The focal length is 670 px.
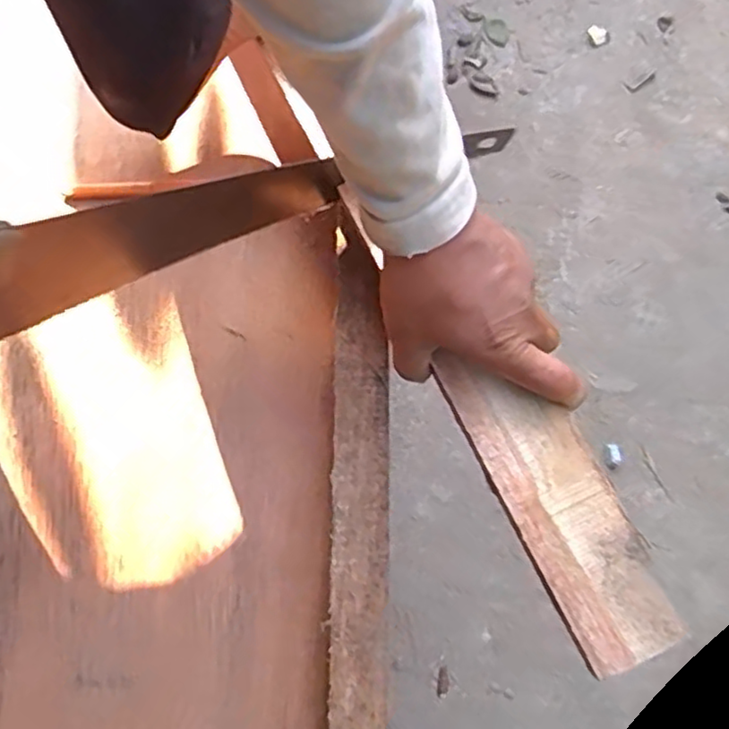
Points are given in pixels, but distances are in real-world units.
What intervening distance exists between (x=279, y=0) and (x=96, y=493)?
357 millimetres

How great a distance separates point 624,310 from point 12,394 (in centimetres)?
89.5

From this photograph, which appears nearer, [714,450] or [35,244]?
[35,244]

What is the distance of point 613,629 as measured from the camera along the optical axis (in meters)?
0.364

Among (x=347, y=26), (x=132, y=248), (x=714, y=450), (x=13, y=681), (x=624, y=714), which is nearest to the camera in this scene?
(x=347, y=26)

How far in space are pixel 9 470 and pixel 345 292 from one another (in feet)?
0.906

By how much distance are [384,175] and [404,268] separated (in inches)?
2.22

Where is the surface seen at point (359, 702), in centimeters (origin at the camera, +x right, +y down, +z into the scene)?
(-0.3, 20.2, 39.9)

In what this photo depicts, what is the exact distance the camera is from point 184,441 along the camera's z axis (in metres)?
0.498

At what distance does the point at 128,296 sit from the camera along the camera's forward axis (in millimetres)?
521

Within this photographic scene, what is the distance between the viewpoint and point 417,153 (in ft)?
1.028

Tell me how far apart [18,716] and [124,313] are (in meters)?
0.287

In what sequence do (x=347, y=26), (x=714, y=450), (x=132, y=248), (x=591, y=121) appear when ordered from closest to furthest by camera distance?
1. (x=347, y=26)
2. (x=132, y=248)
3. (x=714, y=450)
4. (x=591, y=121)

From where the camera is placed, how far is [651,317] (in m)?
1.065

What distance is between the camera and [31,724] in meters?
0.441

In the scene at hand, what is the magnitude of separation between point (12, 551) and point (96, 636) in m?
0.085

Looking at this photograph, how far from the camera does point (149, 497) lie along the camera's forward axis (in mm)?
485

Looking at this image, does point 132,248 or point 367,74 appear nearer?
point 367,74

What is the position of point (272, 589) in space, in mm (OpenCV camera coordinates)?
(-65, 158, 470)

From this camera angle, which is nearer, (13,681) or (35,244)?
(35,244)

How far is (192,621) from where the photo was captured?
0.465m

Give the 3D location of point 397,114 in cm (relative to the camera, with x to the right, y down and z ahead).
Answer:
(1.5, -11.4, 30.5)

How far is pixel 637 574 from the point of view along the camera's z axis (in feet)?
1.210
